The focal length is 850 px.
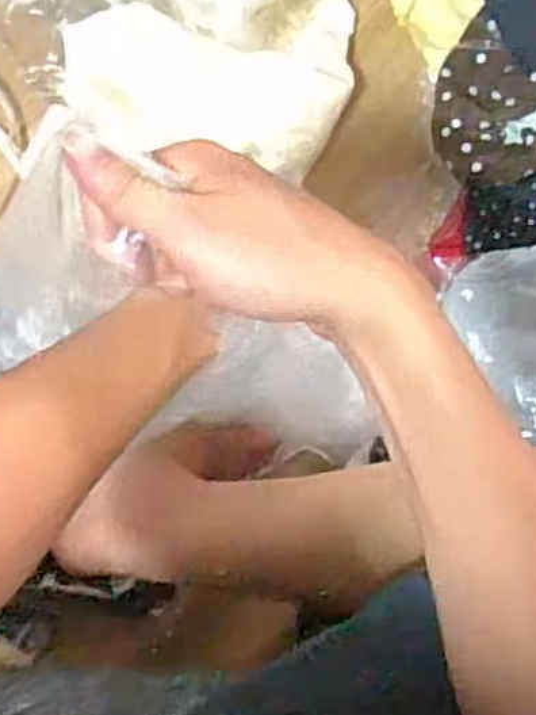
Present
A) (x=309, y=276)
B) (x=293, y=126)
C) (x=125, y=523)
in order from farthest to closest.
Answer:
(x=293, y=126), (x=125, y=523), (x=309, y=276)

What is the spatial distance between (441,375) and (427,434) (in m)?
0.023

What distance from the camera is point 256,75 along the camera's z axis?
0.641 meters

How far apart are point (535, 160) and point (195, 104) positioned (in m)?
0.264

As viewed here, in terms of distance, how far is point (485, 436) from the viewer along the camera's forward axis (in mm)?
316

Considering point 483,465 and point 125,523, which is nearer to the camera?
point 483,465

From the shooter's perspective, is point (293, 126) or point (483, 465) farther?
point (293, 126)

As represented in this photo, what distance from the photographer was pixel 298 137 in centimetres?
65.8

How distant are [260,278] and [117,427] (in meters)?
0.106

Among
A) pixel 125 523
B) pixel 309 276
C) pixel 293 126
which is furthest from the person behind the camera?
pixel 293 126

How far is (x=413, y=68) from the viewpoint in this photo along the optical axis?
710 millimetres

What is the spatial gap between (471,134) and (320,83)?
0.410 ft

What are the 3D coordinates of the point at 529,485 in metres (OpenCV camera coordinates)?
(0.098, 0.048, 0.314)

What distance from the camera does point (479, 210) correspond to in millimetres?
655

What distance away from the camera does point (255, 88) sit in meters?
0.640

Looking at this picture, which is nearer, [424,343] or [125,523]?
[424,343]

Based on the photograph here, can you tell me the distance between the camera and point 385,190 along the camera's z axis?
71.3 cm

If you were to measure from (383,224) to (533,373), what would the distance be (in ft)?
0.641

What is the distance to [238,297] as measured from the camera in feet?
1.028

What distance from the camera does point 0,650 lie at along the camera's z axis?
653 millimetres

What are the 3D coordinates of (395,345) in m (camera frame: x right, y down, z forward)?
(0.047, -0.004, 0.310)

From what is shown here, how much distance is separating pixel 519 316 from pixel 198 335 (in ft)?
0.967

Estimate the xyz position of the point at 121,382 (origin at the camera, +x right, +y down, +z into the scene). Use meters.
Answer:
(-0.063, 0.010, 0.373)
